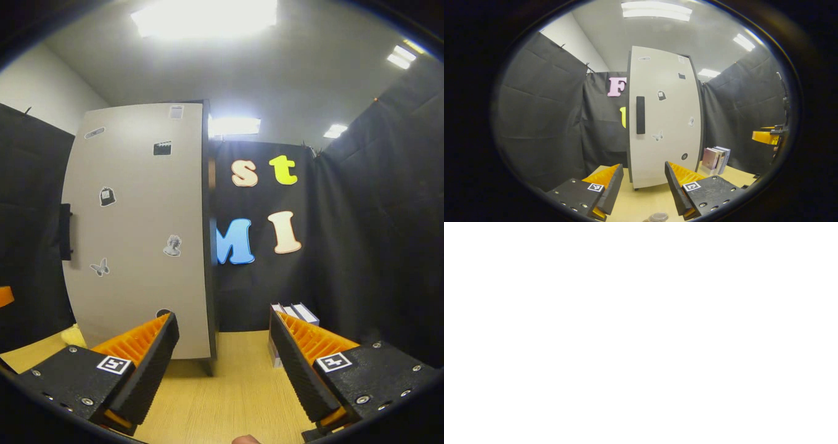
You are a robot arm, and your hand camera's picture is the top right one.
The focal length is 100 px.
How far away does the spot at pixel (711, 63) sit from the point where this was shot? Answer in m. ~2.001 m.
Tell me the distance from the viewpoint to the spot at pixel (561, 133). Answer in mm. ~715 mm.
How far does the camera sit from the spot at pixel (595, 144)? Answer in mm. ~1000 mm.
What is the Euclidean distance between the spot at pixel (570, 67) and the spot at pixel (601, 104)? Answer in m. ~0.704 m.
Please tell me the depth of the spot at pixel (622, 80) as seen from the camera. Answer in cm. ~137.5 cm.
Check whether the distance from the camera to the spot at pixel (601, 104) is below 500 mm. No.
